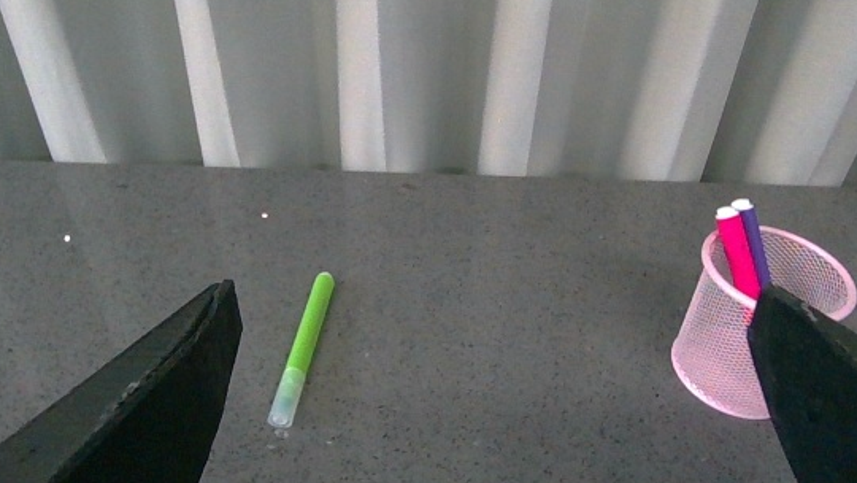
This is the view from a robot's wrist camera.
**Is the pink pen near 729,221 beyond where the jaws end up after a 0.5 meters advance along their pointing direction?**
No.

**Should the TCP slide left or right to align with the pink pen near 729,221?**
For the pink pen near 729,221, it's right.

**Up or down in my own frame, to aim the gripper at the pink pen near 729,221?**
Move down.

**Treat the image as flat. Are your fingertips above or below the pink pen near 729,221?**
The fingertips appear below the pink pen near 729,221 in the image.

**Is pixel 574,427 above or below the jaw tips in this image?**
In the image, pixel 574,427 is below the jaw tips.

